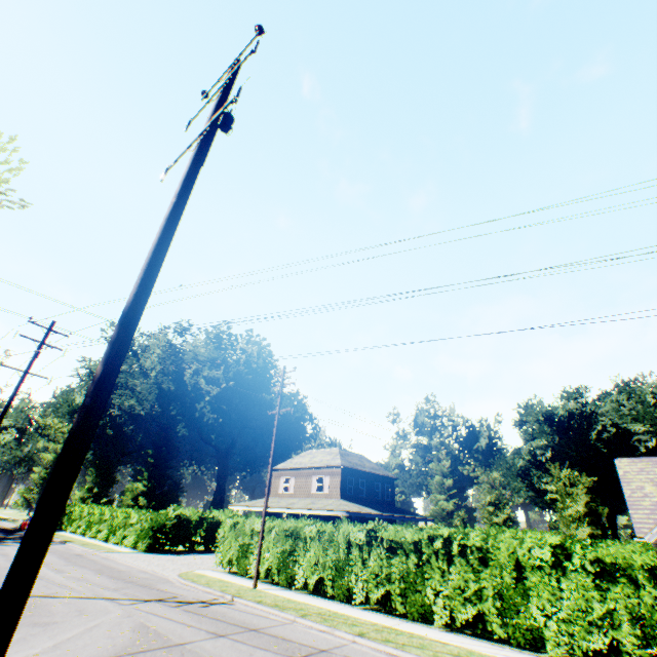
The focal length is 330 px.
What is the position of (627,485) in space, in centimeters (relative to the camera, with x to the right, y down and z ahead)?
(1775, 929, 1948)

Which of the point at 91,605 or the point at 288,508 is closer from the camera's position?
the point at 91,605

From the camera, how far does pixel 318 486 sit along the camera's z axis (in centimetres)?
3653

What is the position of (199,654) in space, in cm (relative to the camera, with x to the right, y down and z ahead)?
(-344, 870, 877)

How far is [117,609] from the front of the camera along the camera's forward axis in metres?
12.0

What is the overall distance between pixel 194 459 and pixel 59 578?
5649 cm

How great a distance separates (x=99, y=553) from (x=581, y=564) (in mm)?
30408

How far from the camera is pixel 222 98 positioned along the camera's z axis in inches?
257

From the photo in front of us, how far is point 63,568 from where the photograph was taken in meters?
18.6

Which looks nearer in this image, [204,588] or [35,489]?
[204,588]

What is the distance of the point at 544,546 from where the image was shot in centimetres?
1097

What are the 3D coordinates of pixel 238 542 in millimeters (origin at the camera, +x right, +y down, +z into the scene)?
(-5597, 13337, 20469)

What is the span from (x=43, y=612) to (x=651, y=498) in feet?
92.7

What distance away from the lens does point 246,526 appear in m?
20.2

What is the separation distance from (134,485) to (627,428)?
80602 millimetres

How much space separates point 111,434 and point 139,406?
921 cm

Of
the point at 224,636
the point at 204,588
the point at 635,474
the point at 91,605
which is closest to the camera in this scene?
the point at 224,636

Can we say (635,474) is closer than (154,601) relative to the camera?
No

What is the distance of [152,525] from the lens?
90.9ft

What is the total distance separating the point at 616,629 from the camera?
367 inches

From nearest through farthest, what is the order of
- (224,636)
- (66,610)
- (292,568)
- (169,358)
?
(224,636) < (66,610) < (292,568) < (169,358)

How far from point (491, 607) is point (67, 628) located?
1356 centimetres

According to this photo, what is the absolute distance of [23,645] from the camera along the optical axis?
8578mm
